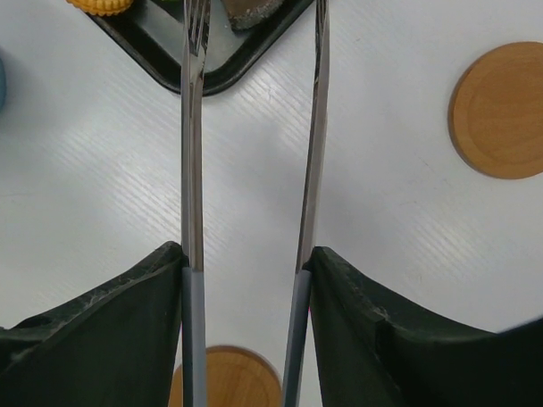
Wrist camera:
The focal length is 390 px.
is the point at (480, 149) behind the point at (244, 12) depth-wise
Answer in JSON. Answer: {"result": true}
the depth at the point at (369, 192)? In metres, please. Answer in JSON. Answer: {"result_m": 0.275}
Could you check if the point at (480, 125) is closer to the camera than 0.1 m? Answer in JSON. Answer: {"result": false}
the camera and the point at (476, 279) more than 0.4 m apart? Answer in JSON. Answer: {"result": false}
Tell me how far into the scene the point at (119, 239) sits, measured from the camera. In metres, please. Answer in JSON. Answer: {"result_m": 0.277}
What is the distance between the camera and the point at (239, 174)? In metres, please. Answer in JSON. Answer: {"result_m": 0.270}
